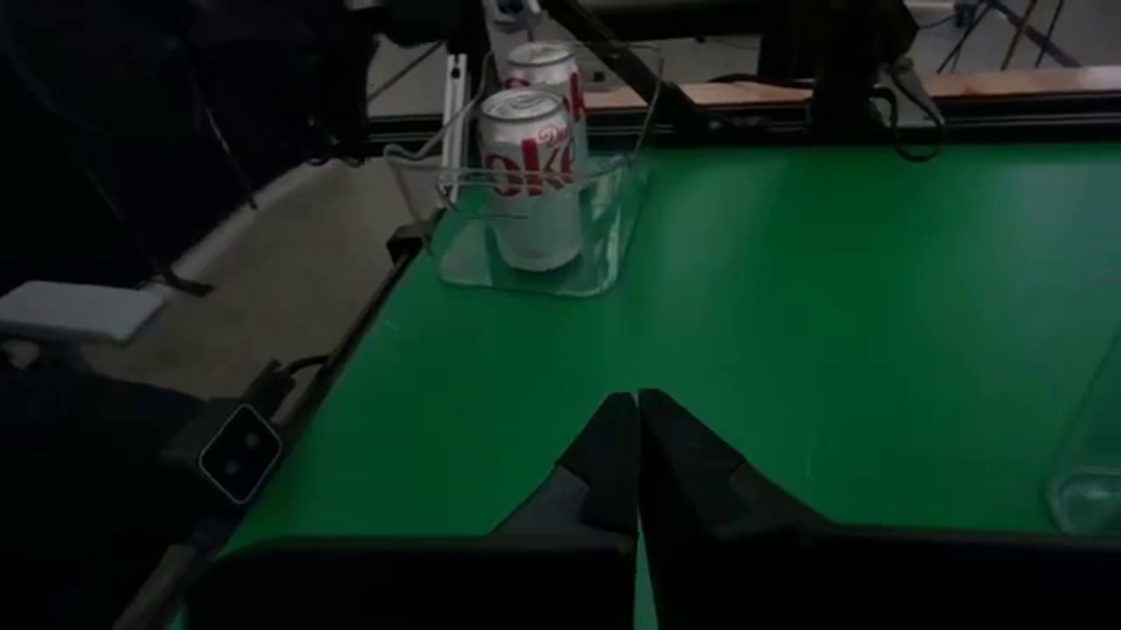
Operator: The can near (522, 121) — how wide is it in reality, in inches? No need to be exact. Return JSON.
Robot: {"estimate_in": 2}
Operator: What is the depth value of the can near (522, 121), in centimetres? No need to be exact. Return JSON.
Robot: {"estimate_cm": 36}
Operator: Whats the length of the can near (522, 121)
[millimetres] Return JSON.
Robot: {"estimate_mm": 128}
